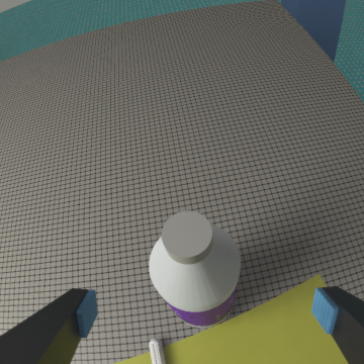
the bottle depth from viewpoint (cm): 19.3
